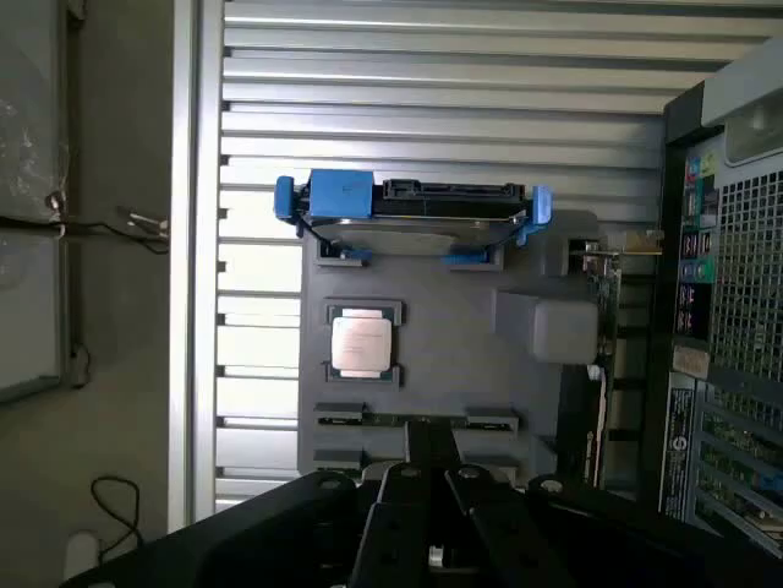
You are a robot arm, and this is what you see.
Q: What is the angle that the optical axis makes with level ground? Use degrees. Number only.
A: 88
